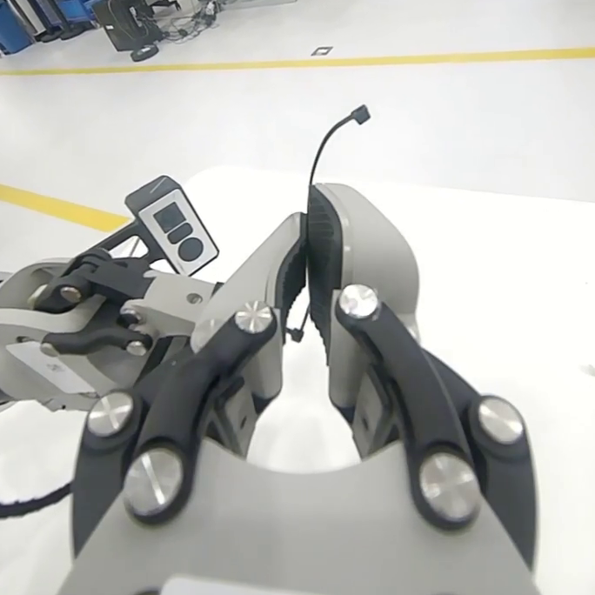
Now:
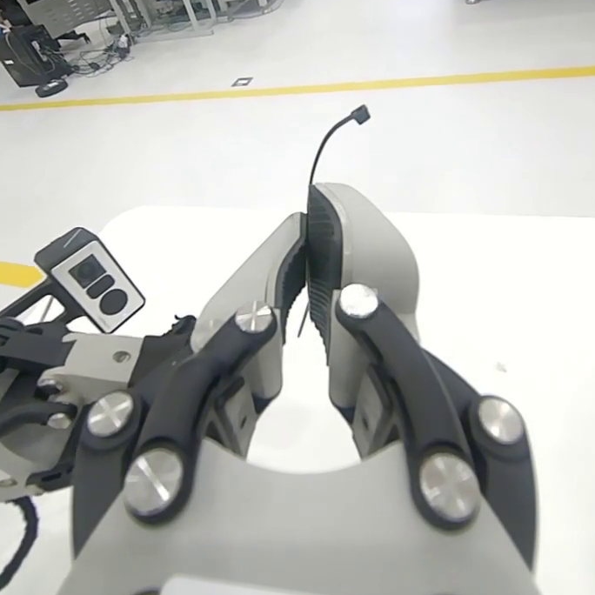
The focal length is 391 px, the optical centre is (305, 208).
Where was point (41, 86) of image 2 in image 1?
[135, 51]
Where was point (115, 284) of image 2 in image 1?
[193, 232]
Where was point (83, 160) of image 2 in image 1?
[168, 122]
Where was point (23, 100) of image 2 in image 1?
[120, 63]
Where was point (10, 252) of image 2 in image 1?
[105, 202]
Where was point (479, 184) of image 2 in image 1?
[574, 173]
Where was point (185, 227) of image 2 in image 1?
[259, 186]
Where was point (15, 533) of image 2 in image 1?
hidden
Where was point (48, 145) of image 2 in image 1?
[138, 106]
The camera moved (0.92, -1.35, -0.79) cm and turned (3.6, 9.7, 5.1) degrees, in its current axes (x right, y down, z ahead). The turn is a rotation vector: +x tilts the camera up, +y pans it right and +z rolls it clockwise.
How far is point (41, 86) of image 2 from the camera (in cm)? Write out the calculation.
Same point in image 1: (135, 51)
Lens distortion: small
With the camera's turn undone = (135, 51) rotated by (-3.6, -9.7, -5.1) degrees = (41, 85)
Parallax in y = 85 - 86 = -1 px, too small to triangulate
Depth ≈ 329.6 cm
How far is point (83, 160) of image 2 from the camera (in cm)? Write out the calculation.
Same point in image 1: (168, 122)
Lens distortion: small
With the camera's turn undone = (168, 122) rotated by (-3.6, -9.7, -5.1) degrees = (84, 158)
Parallax in y = 158 - 160 = -2 px, too small to triangulate
Depth ≈ 226.6 cm
